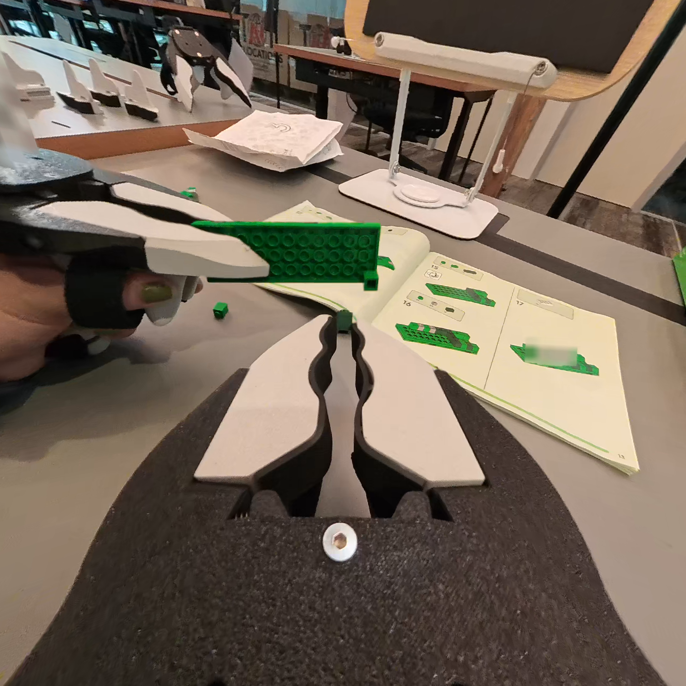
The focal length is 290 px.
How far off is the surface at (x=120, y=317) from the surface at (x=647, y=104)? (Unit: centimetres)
about 395.5 cm
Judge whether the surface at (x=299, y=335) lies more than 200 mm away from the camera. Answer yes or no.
no
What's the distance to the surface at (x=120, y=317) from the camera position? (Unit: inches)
about 5.6 in
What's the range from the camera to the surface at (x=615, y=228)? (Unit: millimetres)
about 2347 mm
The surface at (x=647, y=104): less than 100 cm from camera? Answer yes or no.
no
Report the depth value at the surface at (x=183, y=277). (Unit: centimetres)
about 15.3 cm
